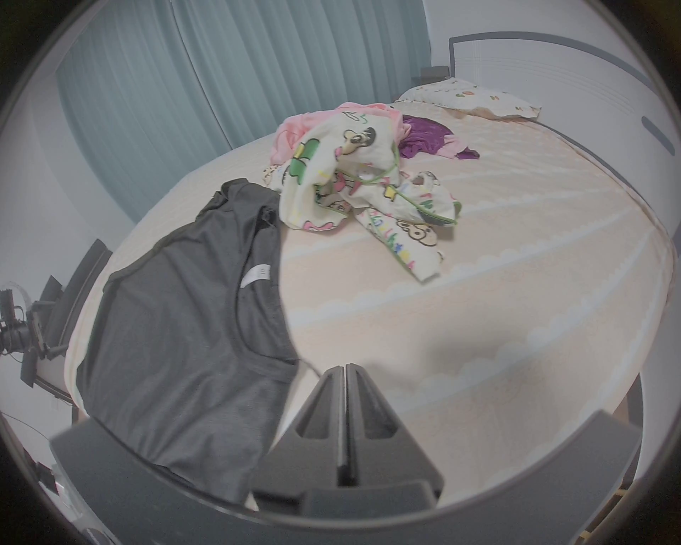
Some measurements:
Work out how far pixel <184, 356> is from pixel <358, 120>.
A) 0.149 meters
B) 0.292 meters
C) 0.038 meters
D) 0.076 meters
B
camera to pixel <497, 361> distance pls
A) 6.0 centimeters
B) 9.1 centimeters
B
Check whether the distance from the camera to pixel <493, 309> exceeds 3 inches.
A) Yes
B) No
A
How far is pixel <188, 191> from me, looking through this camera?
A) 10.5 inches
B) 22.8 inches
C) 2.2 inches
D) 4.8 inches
B
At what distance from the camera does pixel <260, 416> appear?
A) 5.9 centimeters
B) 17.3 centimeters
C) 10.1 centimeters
C
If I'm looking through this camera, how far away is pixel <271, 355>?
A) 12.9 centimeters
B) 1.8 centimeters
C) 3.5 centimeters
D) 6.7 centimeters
A
